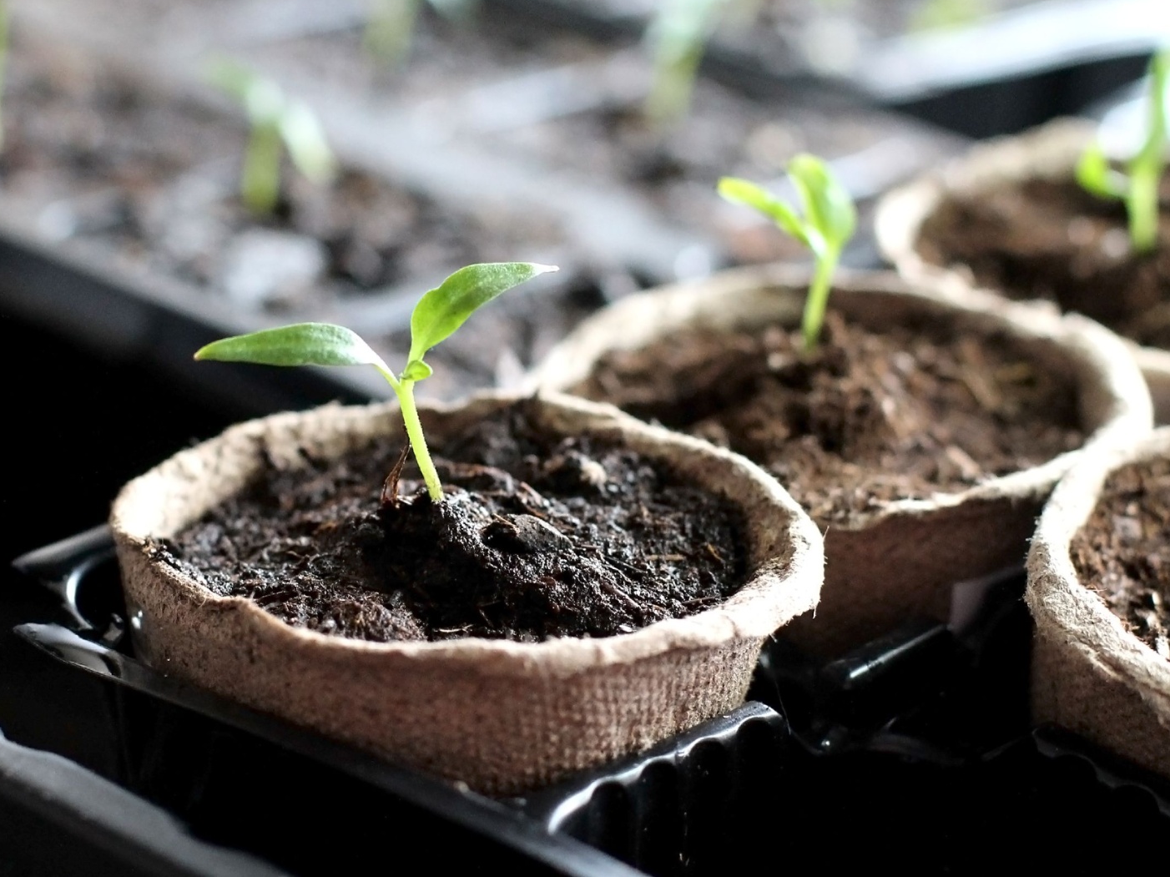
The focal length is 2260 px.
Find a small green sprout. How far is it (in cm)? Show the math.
Position in the image: (356, 350)
Opposite edges: (194, 356), (557, 268)
Apparent size = √((557 − 194)² + (356 − 268)²) = 374 px
Real size ≈ 4.3 cm
Depth = focal length × real size ÷ apparent size = 2260 × 4.3 ÷ 374 = 26.0 cm
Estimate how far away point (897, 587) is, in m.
0.298
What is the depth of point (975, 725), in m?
0.294
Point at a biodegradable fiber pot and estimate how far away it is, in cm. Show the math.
Position in the image: (463, 678)
Opposite edges: (127, 592), (804, 608)
Apparent size = √((804 − 127)² + (608 − 592)²) = 677 px
Real size ≈ 7.5 cm
Depth = focal length × real size ÷ apparent size = 2260 × 7.5 ÷ 677 = 25.0 cm
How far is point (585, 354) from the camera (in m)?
0.341
